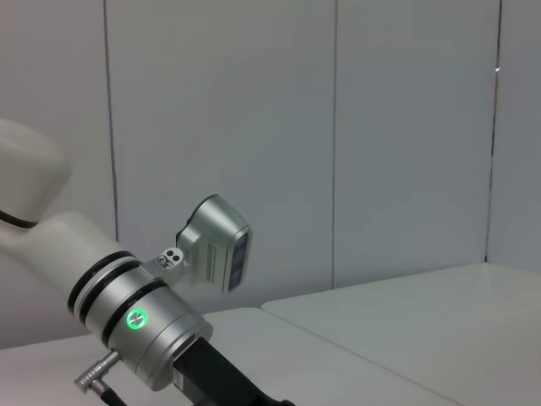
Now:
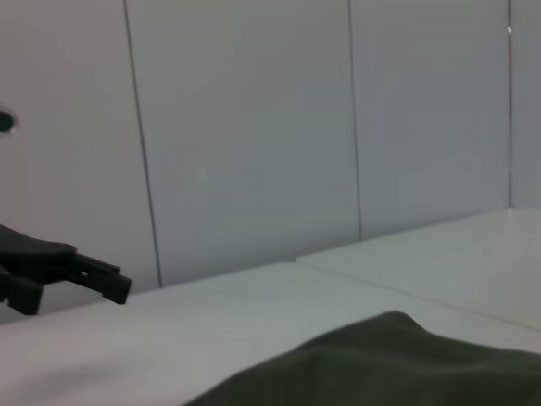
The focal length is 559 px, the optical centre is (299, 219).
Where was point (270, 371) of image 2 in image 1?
out of view
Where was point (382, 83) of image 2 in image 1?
[364, 134]
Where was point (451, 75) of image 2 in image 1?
[435, 129]
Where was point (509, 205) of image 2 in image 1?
[485, 260]
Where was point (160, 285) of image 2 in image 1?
hidden
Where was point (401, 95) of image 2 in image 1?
[383, 146]
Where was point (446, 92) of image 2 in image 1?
[430, 145]
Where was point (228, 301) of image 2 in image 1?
hidden
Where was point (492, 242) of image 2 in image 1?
[462, 303]
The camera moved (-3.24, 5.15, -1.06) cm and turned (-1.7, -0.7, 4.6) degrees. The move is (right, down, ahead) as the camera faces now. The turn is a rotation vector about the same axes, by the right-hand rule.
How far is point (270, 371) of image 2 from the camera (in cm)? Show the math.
Same point in image 1: out of view, so can't triangulate
Estimated depth ≈ 49.7 cm
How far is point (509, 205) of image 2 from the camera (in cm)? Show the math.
Same point in image 1: (485, 260)
Lens distortion: small
Corrected for the turn = (485, 260) rotated by (1.7, 0.7, -4.6) degrees = (494, 228)
Disparity in y = 228 − 205 = 23 px
Pixels from centre = 228 − 219 = 9 px
Depth = (focal length × move down − pixels from centre × move ahead) ÷ disparity = (559 × 5.15 − 9 × (-1.06)) ÷ 23 = (2878.85 − (-9.54)) ÷ 23 = 2888.39 ÷ 23 = 125.6 cm
